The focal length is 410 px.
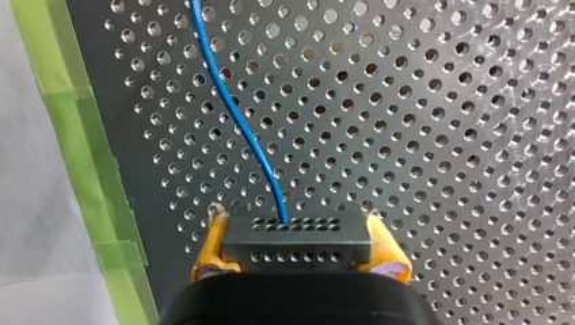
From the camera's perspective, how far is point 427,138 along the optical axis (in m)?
0.295

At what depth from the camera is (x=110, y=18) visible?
0.932 ft

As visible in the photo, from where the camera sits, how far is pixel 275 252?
0.120 meters

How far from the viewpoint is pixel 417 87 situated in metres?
0.284

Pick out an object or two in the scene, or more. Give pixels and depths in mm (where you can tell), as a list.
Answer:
- blue cable (233, 115)
- black connector (296, 239): 121 mm

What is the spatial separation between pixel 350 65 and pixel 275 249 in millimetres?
195

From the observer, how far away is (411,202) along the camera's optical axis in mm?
313

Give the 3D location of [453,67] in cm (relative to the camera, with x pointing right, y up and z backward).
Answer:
(11.1, 7.3, -27.8)

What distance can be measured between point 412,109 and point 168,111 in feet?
0.581

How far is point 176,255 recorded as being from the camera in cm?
34.5

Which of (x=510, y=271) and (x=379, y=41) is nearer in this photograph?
(x=379, y=41)

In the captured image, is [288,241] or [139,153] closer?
[288,241]

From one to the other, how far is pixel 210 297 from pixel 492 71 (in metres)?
0.268

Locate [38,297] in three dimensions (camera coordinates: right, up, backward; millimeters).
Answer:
(-231, -114, -377)

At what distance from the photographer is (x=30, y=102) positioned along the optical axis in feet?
1.022

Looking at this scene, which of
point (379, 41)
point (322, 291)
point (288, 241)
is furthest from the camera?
point (379, 41)

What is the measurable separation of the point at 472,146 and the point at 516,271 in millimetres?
113

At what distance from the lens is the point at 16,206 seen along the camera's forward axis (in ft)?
1.137
